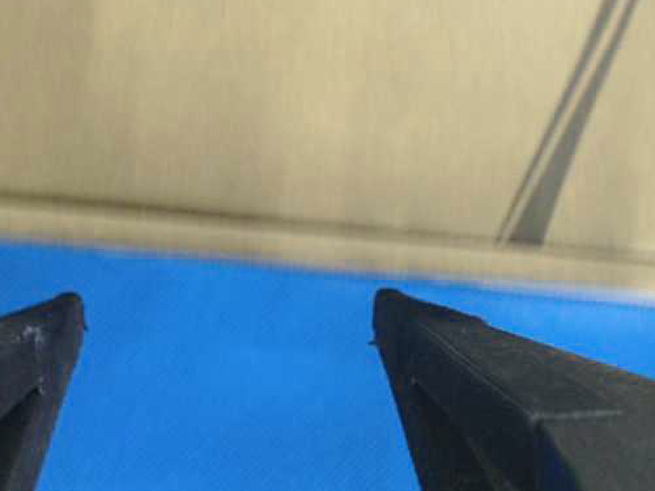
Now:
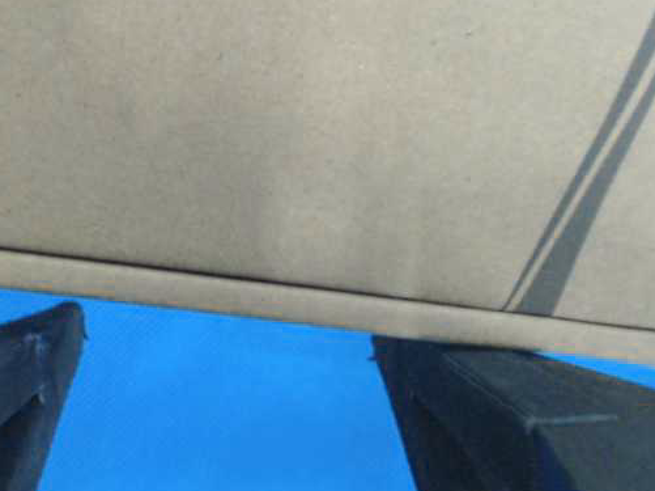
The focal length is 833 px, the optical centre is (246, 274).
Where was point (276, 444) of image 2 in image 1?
[259, 414]
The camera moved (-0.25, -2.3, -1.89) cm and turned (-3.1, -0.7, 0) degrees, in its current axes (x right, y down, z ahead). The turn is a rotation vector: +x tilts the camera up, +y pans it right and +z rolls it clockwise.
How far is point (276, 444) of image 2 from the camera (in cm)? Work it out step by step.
Match in image 1: (259, 414)
Lens distortion: small
Corrected for the turn = (259, 414) rotated by (3.1, 0.7, 0) degrees = (269, 368)
Parallax in y = 368 - 444 = -76 px
Pixels from centre = 368 - 274 = 94 px
Depth = (focal length * move down - pixels from centre * move ahead) / parallax = (833 * (-2.3) - 94 * (-1.89)) / (-76) = (-1915.9 - (-177.66)) / (-76) = -1738.24 / (-76) = 22.9 cm
